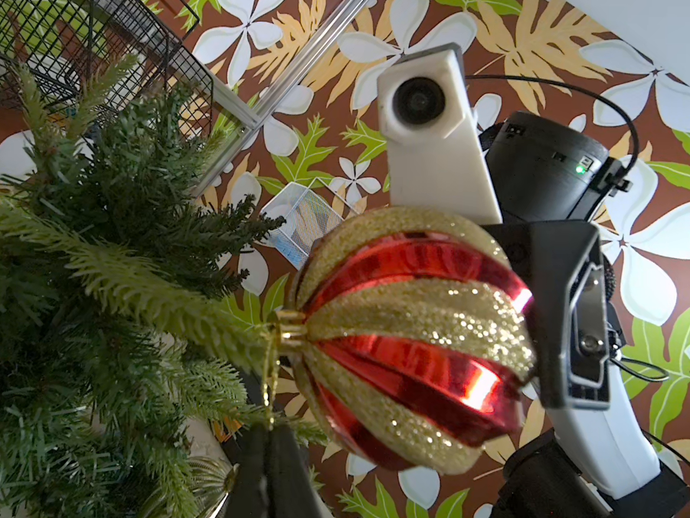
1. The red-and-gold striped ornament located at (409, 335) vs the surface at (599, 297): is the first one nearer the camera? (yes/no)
Yes
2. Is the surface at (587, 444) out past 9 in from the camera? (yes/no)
Yes
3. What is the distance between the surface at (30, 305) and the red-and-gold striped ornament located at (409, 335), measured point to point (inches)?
About 6.7 in
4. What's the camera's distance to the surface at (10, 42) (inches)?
About 13.2 in
